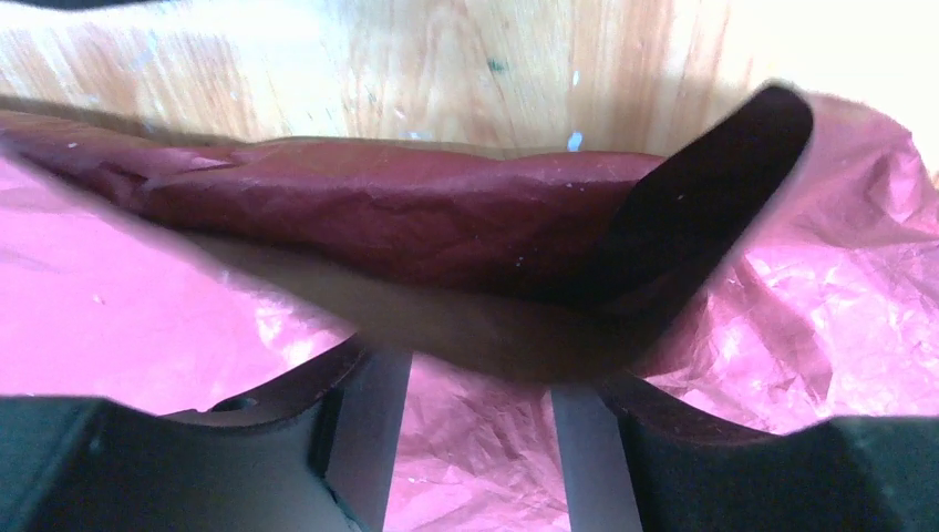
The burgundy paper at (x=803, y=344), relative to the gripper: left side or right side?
right
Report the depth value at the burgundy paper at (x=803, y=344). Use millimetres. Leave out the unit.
123
